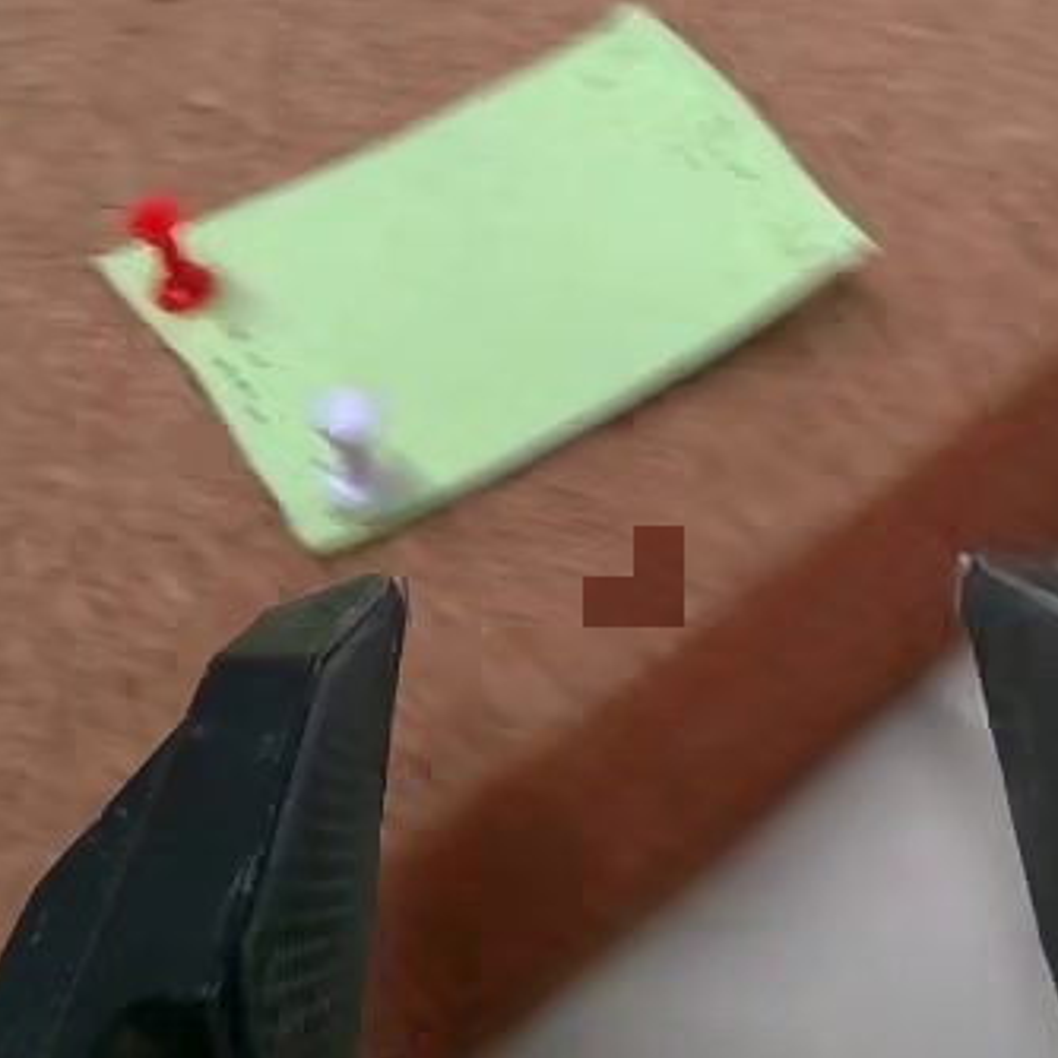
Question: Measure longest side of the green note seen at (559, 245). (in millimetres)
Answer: The longest side of the green note seen at (559, 245) is approximately 83 mm.

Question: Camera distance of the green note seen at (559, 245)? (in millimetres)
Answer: In this image, the depth of the green note seen at (559, 245) is roughly 159 mm.

